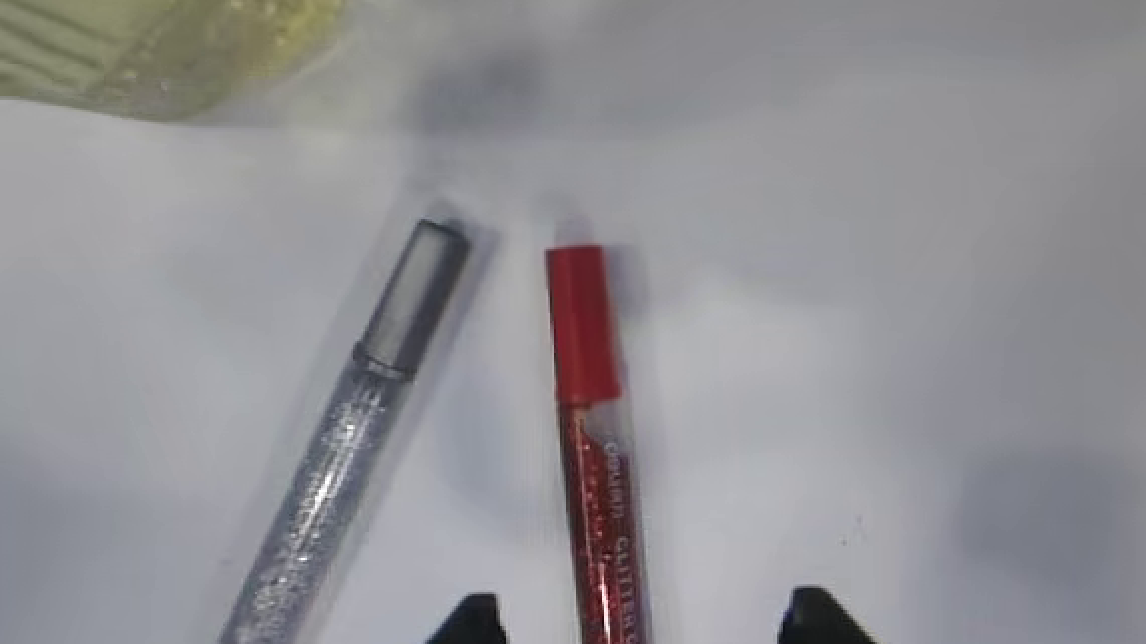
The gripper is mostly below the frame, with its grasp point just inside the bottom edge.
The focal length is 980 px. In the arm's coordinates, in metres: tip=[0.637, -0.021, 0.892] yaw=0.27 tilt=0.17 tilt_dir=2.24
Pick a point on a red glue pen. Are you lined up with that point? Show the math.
Red glue pen: at (605, 550)
Where the gripper would land: (658, 414)
Offset right in the image: about -0.010 m
Offset up in the image: about -0.025 m
Image right, in the arm's axes = (cos(yaw), sin(yaw)) = (cos(0.27), sin(0.27)) = (0.964, 0.267)
Image up, in the arm's axes = (-sin(yaw), cos(yaw)) = (-0.267, 0.964)
Move = offset right * image right + offset up * image up = -0.010 * (0.964, 0.267) + (-0.025) * (-0.267, 0.964) = (-0.003, -0.027) m
Target = tip + move = (0.637, -0.021) + (-0.003, -0.027) = (0.634, -0.048) m
Distance to move = sqrt((-0.003)^2 + (-0.027)^2) = 0.027 m
Lined up (within 0.02 m)? 0.027 >= 0.02, so no
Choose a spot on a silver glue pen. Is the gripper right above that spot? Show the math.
Silver glue pen: at (332, 480)
Where the gripper would land: (658, 414)
Offset right in the image: about -0.067 m
Offset up in the image: about -0.011 m
Image right, in the arm's axes = (cos(yaw), sin(yaw)) = (cos(0.27), sin(0.27)) = (0.964, 0.267)
Image up, in the arm's axes = (-sin(yaw), cos(yaw)) = (-0.267, 0.964)
Move = offset right * image right + offset up * image up = -0.067 * (0.964, 0.267) + (-0.011) * (-0.267, 0.964) = (-0.062, -0.028) m
Target = tip + move = (0.637, -0.021) + (-0.062, -0.028) = (0.575, -0.049) m
Distance to move = sqrt((-0.062)^2 + (-0.028)^2) = 0.068 m
Lined up (within 0.02 m)? 0.068 >= 0.02, so no
